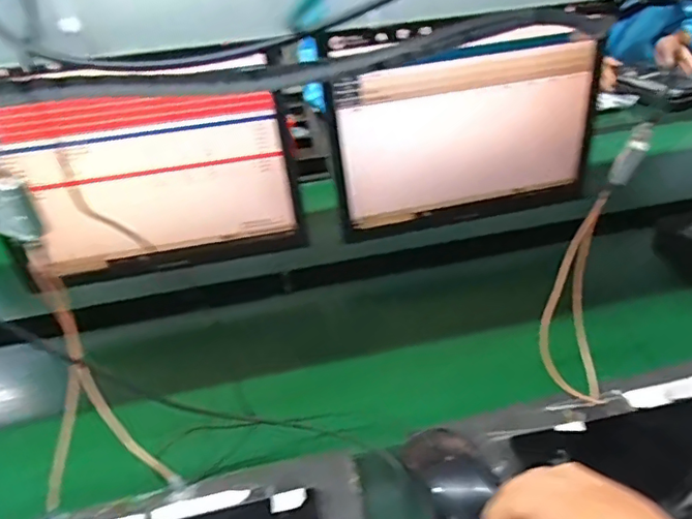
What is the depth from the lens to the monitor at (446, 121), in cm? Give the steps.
Opposite edges: (328, 139), (598, 87)
Physical size across the line of sight ≈ 36.9 cm
Apparent size = sqrt((598 - 328)^2 + (139 - 87)^2) = 275 px
Focal length ≈ 580 px
Depth = focal length * physical size / apparent size = 580 * 36.9 / 275 = 77.8 cm
